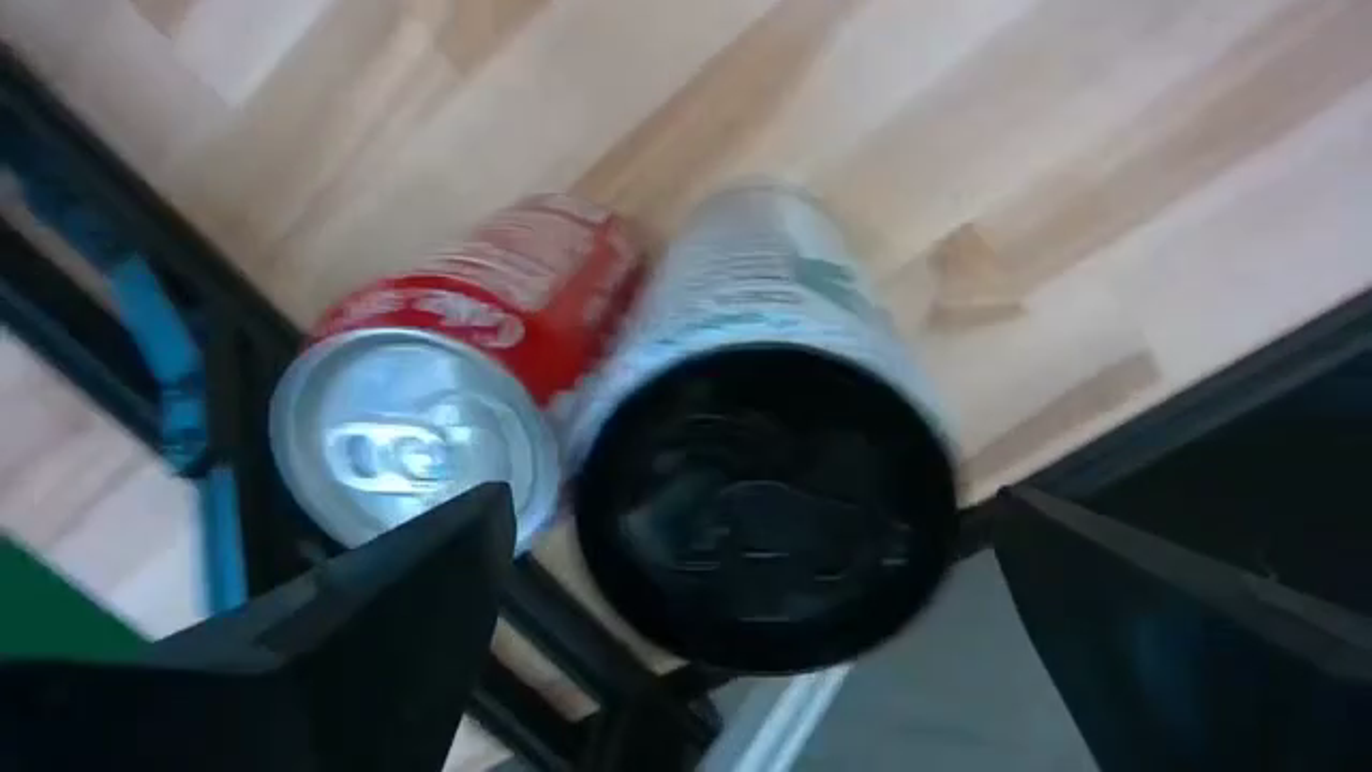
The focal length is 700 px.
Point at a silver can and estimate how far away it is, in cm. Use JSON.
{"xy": [408, 421], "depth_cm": 13.4}
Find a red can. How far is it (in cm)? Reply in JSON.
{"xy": [436, 367], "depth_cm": 13.0}
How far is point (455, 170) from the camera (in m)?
0.235
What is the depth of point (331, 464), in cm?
14.0
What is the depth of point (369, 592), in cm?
6.9
